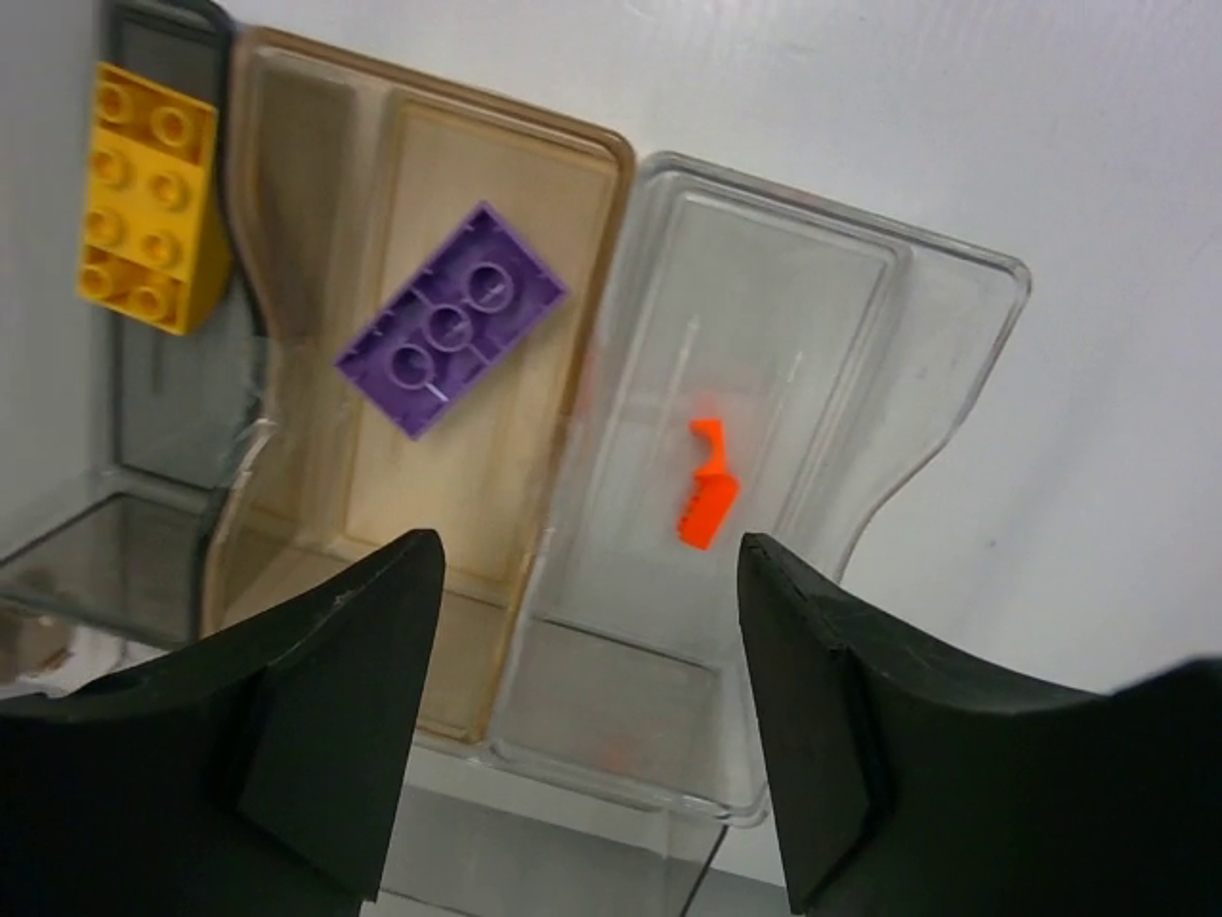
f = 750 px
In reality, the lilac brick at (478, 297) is 3 centimetres wide.
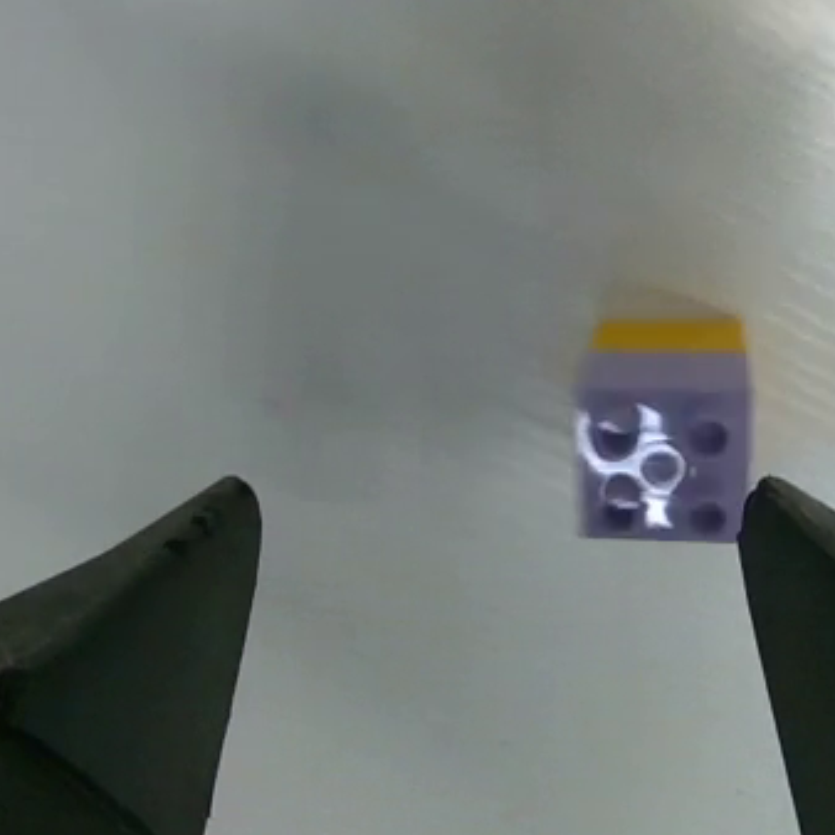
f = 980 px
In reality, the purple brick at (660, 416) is 3 centimetres wide.
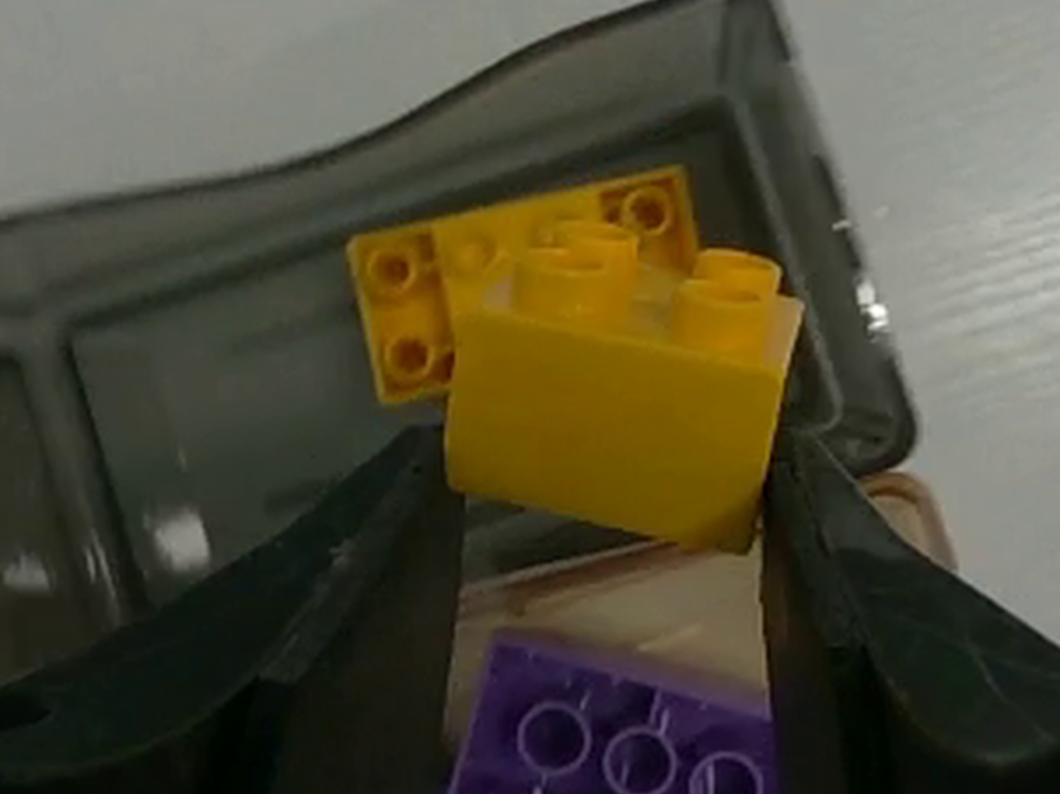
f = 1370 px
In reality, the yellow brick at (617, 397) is 3 centimetres wide.
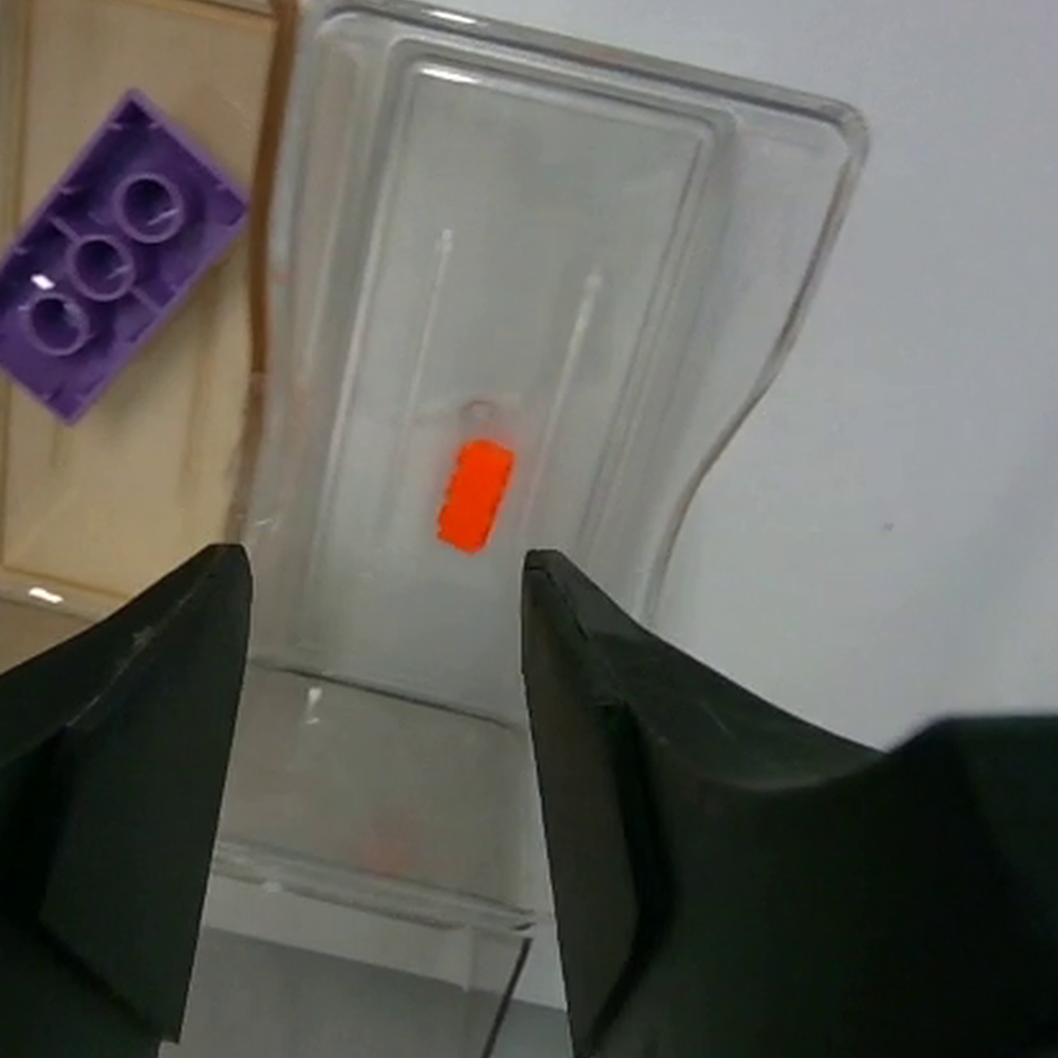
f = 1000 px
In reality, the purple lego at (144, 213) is 3 centimetres wide.
